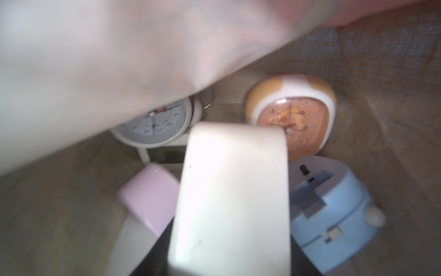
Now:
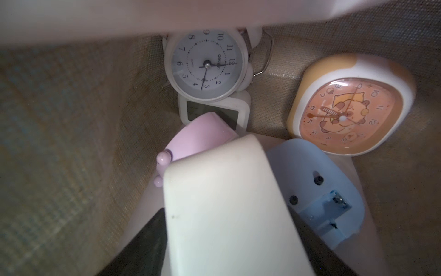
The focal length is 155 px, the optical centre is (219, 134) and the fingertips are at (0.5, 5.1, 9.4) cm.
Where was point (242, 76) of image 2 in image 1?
[189, 114]
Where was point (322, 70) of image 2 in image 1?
[260, 94]
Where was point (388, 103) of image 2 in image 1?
[319, 109]
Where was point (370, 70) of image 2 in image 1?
[294, 88]
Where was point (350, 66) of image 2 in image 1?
[279, 89]
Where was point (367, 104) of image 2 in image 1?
[304, 113]
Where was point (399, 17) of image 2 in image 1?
[304, 40]
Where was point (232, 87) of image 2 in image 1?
[184, 126]
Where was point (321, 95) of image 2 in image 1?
[265, 115]
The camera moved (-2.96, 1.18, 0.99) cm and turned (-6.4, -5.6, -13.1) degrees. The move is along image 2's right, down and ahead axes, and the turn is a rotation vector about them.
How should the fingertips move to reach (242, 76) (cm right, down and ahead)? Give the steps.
In image 1: (189, 114)
Lens distortion: small
Without the rotation = (189, 114) rotated by (6.4, 5.6, 13.1) degrees = (211, 92)
Disparity in x = 211 - 242 = -31 px
Pixels from centre = 211 - 219 = -8 px
Depth = (focal length * move right - pixels from centre * move ahead) / disparity = (155 * (-2.96) - (-8) * 0.99) / (-31) = (-458.8 - (-7.92)) / (-31) = -450.88 / (-31) = 14.5 cm
Right of the camera ≈ 2.1 cm
Down from the camera ≈ -5.1 cm
From the fingertips = (right, down, depth) - fingertips = (2.1, -5.1, 14.5) - (0.5, 5.1, 9.4) = (1.6, -10.2, 5.1) cm
If I closed now, would that point be between the fingertips? no
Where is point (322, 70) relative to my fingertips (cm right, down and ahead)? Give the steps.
In image 1: (260, 94)
Lens distortion: small
Without the rotation = (260, 94) rotated by (6.4, 5.6, 13.1) degrees = (289, 86)
Disparity in x = 289 - 322 = -33 px
Pixels from centre = 289 - 219 = 70 px
Depth = (focal length * move right - pixels from centre * move ahead) / disparity = (155 * (-2.96) - 70 * 0.99) / (-33) = (-458.8 - 69.3) / (-33) = -528.1 / (-33) = 16.0 cm
Right of the camera ≈ 10.7 cm
Down from the camera ≈ -6.2 cm
From the fingertips = (right, down, depth) - fingertips = (10.7, -6.2, 16.0) - (0.5, 5.1, 9.4) = (10.2, -11.3, 6.6) cm
If I closed now, would that point be between the fingertips? no
